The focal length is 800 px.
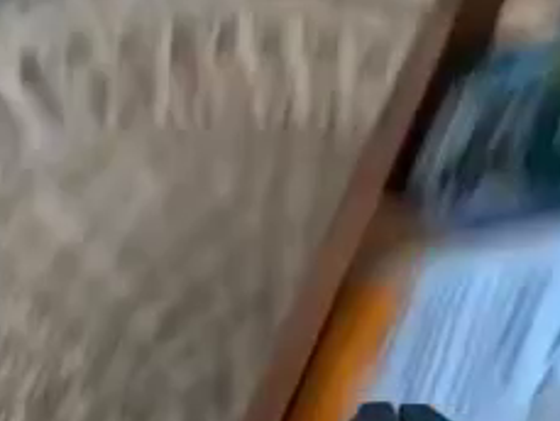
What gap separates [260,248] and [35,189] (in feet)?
0.218

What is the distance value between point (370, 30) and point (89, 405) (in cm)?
14.8

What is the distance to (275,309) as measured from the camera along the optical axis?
221 mm

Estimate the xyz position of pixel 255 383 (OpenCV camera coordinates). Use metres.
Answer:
(-0.006, 0.047, 0.211)

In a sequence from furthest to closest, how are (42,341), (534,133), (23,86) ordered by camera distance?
(23,86), (42,341), (534,133)

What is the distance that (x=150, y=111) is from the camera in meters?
0.246

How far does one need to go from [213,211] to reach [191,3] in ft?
0.245

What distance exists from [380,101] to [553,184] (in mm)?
93

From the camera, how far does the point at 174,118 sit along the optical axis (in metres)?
0.246

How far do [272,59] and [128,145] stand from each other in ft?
0.178

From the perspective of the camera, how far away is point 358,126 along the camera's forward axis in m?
0.249

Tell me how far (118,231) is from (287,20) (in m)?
0.091

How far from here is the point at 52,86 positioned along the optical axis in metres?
0.248

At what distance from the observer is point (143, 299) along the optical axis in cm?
21.9

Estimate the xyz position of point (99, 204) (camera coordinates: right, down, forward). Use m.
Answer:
(-0.051, -0.001, 0.231)

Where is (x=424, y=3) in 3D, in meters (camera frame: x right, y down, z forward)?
(0.049, -0.069, 0.272)

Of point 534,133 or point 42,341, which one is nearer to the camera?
point 534,133

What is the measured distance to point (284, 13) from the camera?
0.871ft

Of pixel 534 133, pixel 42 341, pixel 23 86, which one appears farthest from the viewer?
pixel 23 86

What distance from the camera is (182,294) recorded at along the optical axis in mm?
221

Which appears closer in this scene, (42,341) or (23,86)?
(42,341)

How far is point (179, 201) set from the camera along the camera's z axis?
23.3 centimetres
